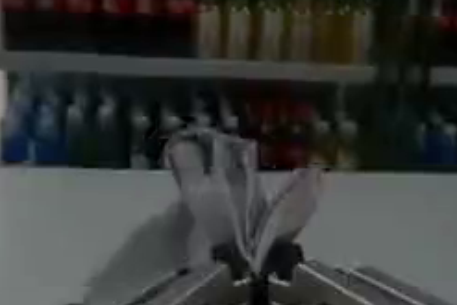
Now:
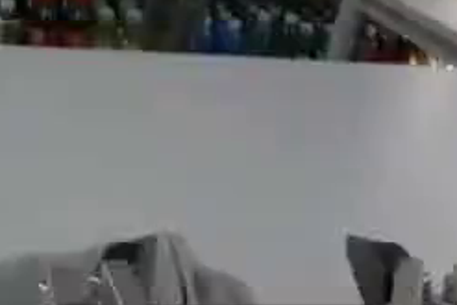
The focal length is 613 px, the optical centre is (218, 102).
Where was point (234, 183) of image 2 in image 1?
out of view
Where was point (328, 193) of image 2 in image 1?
out of view
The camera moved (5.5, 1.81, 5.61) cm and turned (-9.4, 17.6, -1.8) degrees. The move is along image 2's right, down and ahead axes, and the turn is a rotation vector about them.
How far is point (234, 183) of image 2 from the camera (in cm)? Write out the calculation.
In image 1: out of view, so can't triangulate
Depth by eye ≈ 46.7 cm
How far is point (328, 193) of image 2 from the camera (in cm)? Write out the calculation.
In image 1: out of view, so can't triangulate
Depth by eye ≈ 48.5 cm
